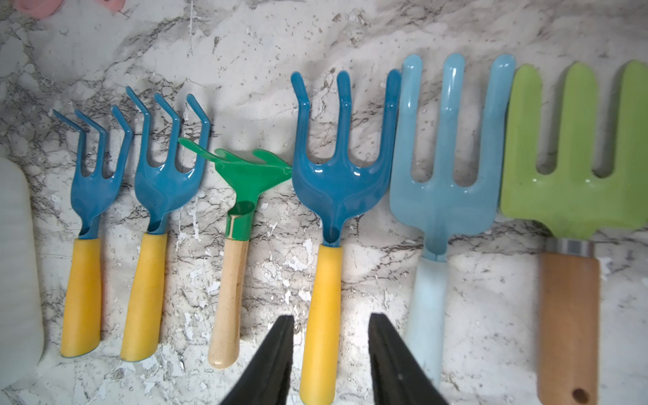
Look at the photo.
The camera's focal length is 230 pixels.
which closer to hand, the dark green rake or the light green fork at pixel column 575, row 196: the dark green rake
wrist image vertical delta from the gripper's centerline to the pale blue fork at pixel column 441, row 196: up 1.0 inches
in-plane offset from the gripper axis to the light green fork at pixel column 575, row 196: right 5.6 inches / up 1.3 inches
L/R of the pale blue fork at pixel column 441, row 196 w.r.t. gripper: right
